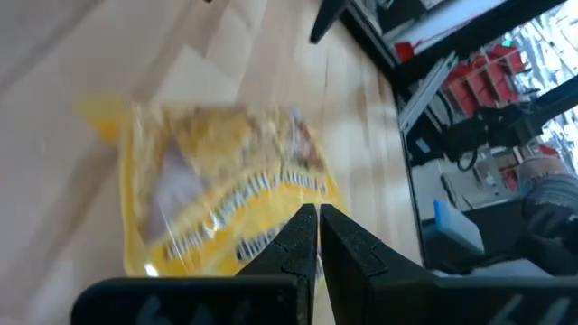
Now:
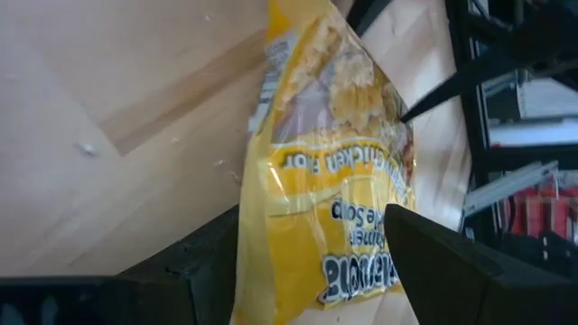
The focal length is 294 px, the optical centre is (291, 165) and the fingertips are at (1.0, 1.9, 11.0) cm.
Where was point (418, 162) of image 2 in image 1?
[331, 121]
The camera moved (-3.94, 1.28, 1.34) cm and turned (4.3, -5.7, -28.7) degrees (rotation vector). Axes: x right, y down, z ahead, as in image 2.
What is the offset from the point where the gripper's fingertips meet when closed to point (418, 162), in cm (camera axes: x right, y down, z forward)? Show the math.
Match in image 1: (331, 121)
Lens distortion: small
With the camera's turn undone = (331, 121) rotated by (-4.3, 5.7, 28.7) degrees = (371, 174)
Shift in x = 371 - 418 = -47 px
Pixels from centre = 371 - 291 = 80 px
Depth = (focal length × move right - pixels from centre × move ahead) / shift = (294 × (-3.94) - 80 × 1.34) / (-47) = (-1158.36 - 107.2) / (-47) = -1265.56 / (-47) = 26.9 cm
Right of the camera ≈ 11.8 cm
Down from the camera ≈ -0.2 cm
From the fingertips = (right, down, depth) - fingertips = (11.8, -0.2, 26.9) - (1.0, 1.9, 11.0) = (10.8, -2.1, 15.9) cm
Is that point where the fingertips would close? no
